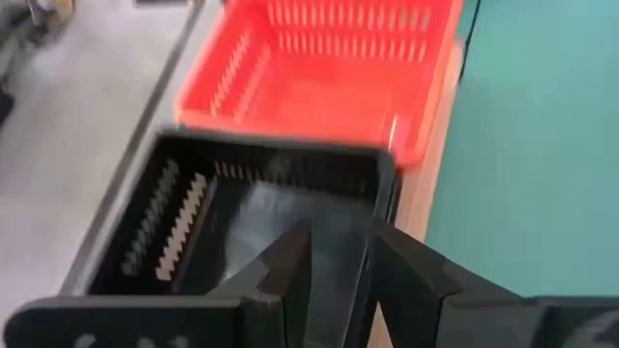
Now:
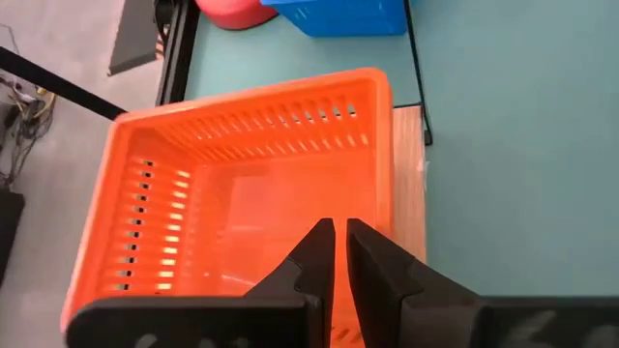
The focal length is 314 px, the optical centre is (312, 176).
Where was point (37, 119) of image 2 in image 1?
[47, 28]
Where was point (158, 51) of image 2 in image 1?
out of view
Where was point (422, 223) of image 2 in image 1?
[447, 119]
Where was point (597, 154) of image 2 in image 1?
[577, 113]
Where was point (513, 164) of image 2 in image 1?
[516, 110]
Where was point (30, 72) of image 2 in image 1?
out of view
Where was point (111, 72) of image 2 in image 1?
[137, 5]
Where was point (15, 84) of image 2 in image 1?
out of view
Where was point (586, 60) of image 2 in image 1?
[588, 49]
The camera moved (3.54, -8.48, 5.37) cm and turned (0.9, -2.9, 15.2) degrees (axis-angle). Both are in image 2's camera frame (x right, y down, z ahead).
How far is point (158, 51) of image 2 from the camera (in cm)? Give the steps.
Same point in image 1: out of view, so can't triangulate
Estimated depth ≈ 182.0 cm
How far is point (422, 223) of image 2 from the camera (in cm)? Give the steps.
Same point in image 1: (447, 119)
Lens distortion: small
Corrected for the turn = (447, 119) rotated by (-0.9, 2.9, -15.2) degrees = (446, 87)
Parallax in y = 87 - 223 = -136 px
Pixels from centre = 87 - 176 = -89 px
Depth = (focal length * move down - pixels from centre * move ahead) / parallax = (314 * (-8.48) - (-89) * 5.37) / (-136) = (-2662.72 - (-477.93)) / (-136) = -2184.79 / (-136) = 16.1 cm
